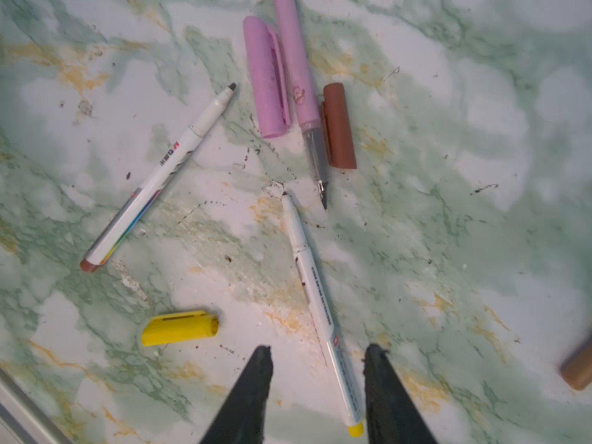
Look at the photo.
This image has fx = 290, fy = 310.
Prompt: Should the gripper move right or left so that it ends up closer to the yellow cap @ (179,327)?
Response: left

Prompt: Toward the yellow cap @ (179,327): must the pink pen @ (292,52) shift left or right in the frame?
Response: left

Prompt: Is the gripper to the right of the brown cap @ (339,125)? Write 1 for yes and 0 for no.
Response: 0

